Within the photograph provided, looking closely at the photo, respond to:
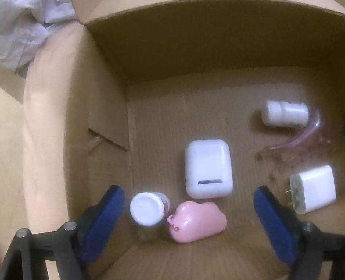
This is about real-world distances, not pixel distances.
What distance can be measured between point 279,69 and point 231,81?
70 mm

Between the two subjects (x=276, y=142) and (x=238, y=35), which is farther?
(x=276, y=142)

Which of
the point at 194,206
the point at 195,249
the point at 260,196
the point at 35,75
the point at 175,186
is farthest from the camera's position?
the point at 35,75

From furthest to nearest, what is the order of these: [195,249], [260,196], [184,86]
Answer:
[184,86], [195,249], [260,196]

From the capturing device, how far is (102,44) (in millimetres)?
139

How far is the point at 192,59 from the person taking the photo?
0.595 ft

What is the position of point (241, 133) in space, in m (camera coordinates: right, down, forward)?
(0.071, -0.006, 0.184)

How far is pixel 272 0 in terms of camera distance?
4.04 inches

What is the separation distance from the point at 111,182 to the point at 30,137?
20.5 centimetres

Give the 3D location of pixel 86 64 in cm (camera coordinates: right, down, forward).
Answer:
(-6.5, -5.5, 12.1)

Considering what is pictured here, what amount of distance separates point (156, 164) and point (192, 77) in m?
0.105

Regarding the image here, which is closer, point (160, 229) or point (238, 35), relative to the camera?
point (238, 35)

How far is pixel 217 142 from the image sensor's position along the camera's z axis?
0.556 ft

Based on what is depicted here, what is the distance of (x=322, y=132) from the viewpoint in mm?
169

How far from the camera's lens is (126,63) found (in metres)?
0.171

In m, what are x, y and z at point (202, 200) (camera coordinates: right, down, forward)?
(0.028, 0.057, 0.170)

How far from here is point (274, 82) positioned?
0.632 feet

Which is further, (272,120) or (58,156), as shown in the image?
(58,156)

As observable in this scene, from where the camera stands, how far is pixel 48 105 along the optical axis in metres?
0.248

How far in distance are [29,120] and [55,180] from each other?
131mm

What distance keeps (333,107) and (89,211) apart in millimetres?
274

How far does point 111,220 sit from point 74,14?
17.61 inches

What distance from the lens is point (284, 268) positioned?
70 mm
